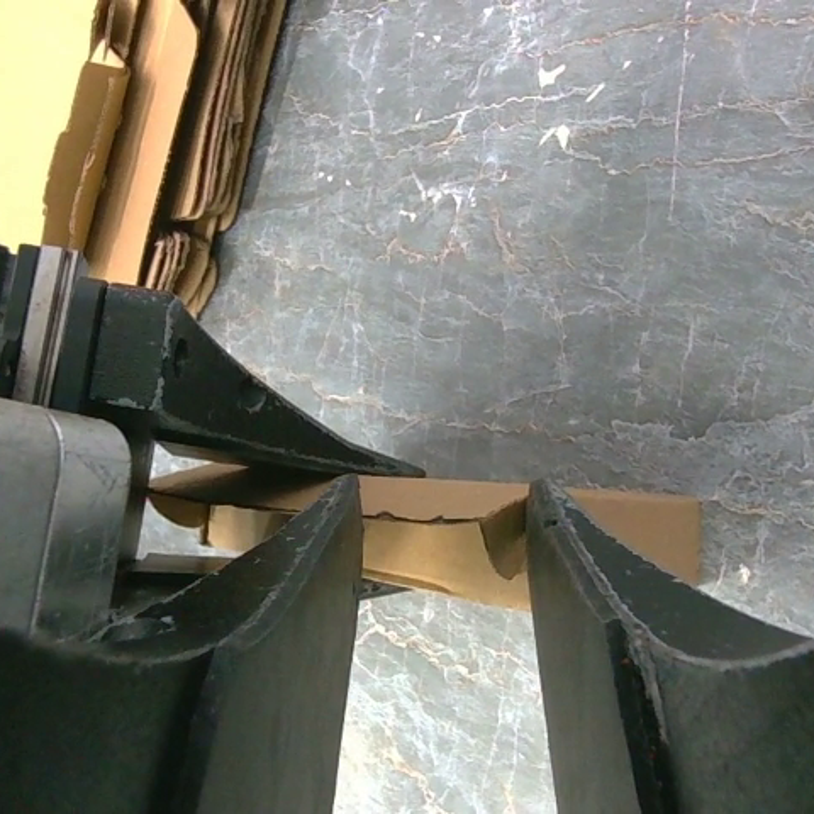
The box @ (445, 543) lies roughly 17 millimetres from the fingertips.
